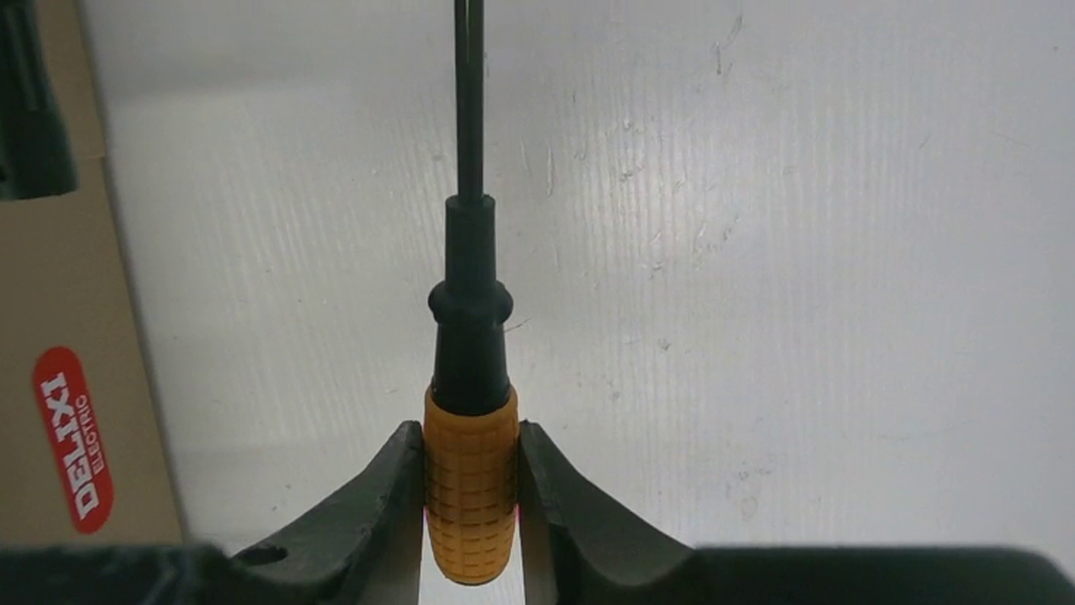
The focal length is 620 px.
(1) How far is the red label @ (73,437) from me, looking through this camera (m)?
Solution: The camera is 0.236 metres from the red label @ (73,437).
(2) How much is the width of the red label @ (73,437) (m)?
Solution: Looks like 0.020 metres.
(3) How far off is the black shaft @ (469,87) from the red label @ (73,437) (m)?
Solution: 0.218 metres or so.
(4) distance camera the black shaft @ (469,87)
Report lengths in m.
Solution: Maybe 0.102 metres.
